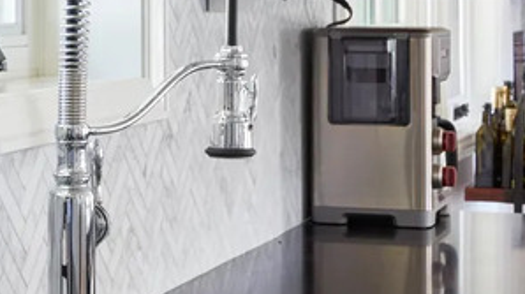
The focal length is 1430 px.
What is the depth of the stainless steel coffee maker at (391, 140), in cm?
279.3
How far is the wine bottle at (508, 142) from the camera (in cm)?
324.6
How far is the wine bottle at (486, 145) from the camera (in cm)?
328.9
